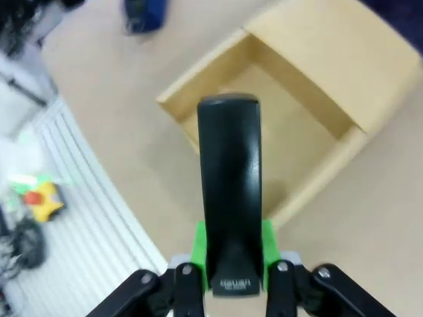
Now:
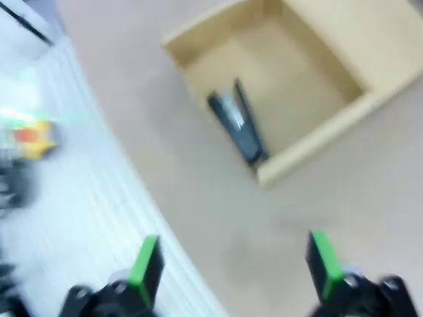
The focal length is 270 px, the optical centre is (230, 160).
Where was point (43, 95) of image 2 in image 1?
[43, 157]
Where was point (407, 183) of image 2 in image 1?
[408, 201]
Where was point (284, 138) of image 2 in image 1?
[285, 179]
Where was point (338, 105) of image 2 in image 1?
[332, 139]
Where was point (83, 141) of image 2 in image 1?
[88, 201]
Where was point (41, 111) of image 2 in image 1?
[43, 173]
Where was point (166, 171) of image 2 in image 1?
[175, 224]
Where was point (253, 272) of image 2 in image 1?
hidden
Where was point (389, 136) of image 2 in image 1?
[385, 160]
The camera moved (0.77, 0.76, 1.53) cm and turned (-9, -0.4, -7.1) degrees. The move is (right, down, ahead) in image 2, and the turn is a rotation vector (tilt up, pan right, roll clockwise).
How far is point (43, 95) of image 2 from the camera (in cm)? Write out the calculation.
In image 1: (43, 157)
Lens distortion: too large to triangulate
Estimated depth ≈ 59.0 cm
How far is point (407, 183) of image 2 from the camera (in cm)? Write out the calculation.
In image 1: (408, 201)
Lens distortion: too large to triangulate
Estimated depth ≈ 35.9 cm
